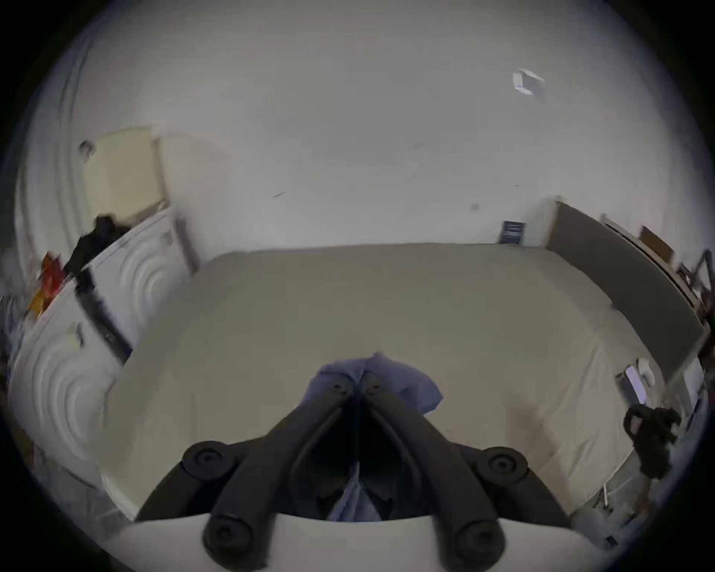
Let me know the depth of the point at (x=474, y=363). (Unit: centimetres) 44.0
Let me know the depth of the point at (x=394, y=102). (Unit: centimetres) 66.8
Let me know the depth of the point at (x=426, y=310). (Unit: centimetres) 60.4
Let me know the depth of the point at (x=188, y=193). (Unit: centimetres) 83.5
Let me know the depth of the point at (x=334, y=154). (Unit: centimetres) 80.6
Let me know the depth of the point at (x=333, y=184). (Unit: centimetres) 88.5
